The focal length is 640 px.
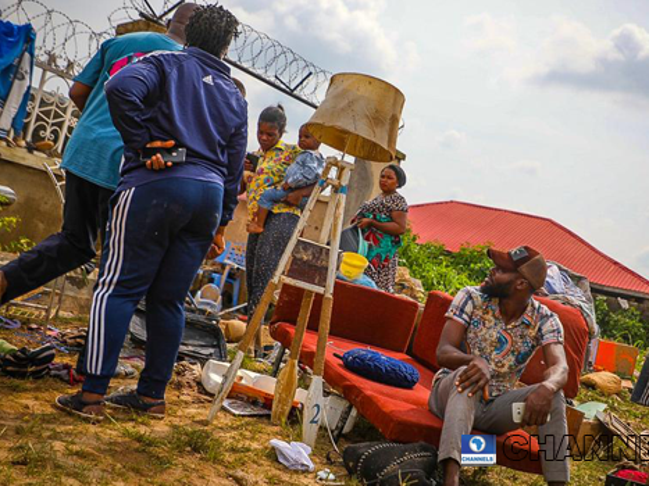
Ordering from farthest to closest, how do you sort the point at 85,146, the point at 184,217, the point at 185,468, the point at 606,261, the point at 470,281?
the point at 606,261 > the point at 470,281 > the point at 85,146 > the point at 184,217 > the point at 185,468

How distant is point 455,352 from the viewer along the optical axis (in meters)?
3.45

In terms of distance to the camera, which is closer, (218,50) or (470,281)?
(218,50)

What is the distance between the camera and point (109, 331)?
3115 mm

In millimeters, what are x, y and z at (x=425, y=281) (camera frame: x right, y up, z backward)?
(2055, -773, -12892)

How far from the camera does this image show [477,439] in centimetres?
313

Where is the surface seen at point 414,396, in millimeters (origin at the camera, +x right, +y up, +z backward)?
(558, -947, -3937)

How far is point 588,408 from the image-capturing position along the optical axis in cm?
564

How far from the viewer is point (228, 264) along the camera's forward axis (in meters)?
9.90

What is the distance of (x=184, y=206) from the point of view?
3211 millimetres

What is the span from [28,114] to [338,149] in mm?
5236

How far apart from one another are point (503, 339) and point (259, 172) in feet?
10.4

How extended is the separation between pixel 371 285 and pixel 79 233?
2.69 metres

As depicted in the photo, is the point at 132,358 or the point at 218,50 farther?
the point at 132,358

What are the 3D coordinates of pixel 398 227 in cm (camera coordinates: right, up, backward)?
(72, 16, -626)

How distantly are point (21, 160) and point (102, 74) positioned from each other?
12.8 ft

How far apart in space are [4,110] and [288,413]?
5.47 m

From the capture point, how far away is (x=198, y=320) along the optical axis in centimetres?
545

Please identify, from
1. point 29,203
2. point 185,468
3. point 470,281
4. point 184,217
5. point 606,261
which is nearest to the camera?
point 185,468

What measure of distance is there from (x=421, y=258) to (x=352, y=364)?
9801 millimetres

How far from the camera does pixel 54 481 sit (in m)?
2.21

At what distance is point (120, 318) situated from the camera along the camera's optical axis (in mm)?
3146

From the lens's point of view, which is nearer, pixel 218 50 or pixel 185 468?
pixel 185 468
